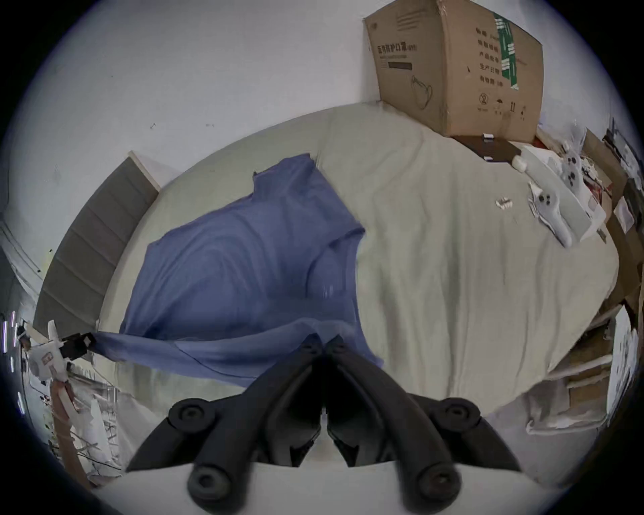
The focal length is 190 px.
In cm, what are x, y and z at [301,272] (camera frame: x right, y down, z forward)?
(-2.9, 2.1, 27.5)

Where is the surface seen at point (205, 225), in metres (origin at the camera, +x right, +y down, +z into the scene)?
(-0.298, -0.082, 0.427)

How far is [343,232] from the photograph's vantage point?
291 millimetres

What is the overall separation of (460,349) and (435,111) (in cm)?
64.5

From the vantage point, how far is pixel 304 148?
52.0 centimetres

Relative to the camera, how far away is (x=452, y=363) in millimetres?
157

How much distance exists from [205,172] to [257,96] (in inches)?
18.79

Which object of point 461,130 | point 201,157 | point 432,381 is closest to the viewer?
point 432,381

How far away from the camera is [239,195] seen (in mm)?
457

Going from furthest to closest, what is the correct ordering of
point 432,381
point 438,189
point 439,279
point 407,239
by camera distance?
point 438,189, point 407,239, point 439,279, point 432,381

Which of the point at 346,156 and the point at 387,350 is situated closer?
the point at 387,350

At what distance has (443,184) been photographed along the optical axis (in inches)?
12.04

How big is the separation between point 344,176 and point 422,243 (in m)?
0.222

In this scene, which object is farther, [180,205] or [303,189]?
[180,205]

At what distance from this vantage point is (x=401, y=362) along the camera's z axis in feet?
0.577

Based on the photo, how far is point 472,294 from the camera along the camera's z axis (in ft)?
0.627

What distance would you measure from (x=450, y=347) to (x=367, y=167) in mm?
372

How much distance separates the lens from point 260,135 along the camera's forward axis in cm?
76.4

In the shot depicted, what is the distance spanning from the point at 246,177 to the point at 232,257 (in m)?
0.310

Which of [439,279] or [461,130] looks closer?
[439,279]

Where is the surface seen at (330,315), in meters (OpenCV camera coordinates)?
(0.011, 0.071, 0.226)

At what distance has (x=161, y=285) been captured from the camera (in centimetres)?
35.5
